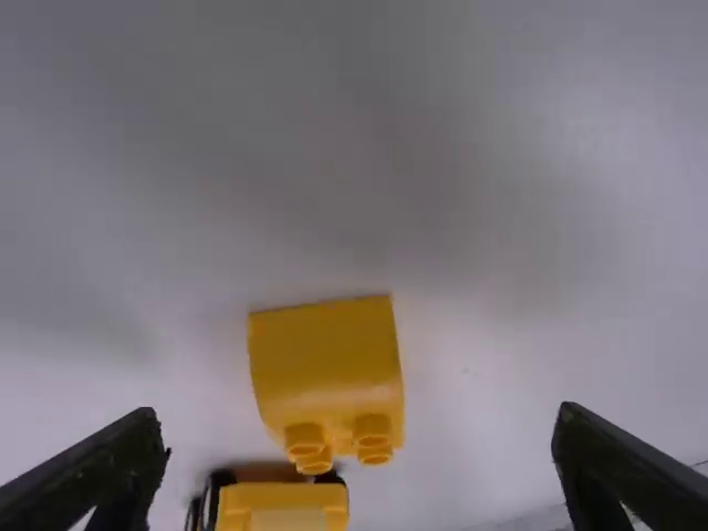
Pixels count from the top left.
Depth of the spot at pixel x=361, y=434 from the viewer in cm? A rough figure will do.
10 centimetres.
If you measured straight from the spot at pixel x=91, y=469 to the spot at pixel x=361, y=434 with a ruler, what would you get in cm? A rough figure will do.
5 centimetres.
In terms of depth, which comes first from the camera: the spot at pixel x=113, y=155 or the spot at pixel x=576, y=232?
The spot at pixel x=113, y=155.
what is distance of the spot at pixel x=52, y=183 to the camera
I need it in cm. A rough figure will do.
6 centimetres.
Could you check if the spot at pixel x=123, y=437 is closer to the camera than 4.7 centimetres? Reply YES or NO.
NO.
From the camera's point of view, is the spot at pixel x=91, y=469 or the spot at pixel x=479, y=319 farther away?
The spot at pixel x=479, y=319.
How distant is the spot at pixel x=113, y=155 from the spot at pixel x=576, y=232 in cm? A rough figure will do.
8 centimetres.
